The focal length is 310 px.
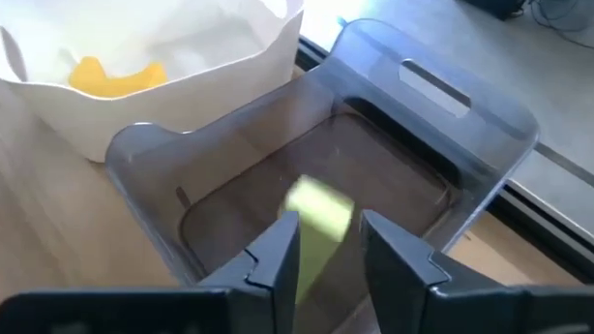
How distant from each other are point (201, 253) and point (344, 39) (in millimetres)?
174

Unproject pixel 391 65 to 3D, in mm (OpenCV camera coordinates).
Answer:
(69, -74, 230)

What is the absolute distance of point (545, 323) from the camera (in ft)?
0.116

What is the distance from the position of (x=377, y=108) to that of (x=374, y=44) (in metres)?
0.053

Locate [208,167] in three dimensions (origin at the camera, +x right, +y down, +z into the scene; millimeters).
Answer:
(-58, 0, 208)

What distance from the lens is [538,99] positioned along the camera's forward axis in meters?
1.733

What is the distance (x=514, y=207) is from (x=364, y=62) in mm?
150

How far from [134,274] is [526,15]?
117.99 inches

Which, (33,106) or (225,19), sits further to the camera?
(225,19)

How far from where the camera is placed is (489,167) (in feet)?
0.668

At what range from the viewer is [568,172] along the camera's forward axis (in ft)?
4.696

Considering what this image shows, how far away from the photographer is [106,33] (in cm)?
28.4

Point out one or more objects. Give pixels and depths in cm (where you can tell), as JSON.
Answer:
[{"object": "light green block", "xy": [319, 207]}, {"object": "grey bin", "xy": [268, 168], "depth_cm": 23.8}]

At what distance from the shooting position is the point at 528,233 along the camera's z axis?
0.709 ft

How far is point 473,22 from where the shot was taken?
2.147 m

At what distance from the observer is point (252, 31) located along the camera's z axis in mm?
332

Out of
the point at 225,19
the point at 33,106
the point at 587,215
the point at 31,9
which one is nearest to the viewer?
the point at 33,106

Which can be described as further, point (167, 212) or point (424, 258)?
point (167, 212)
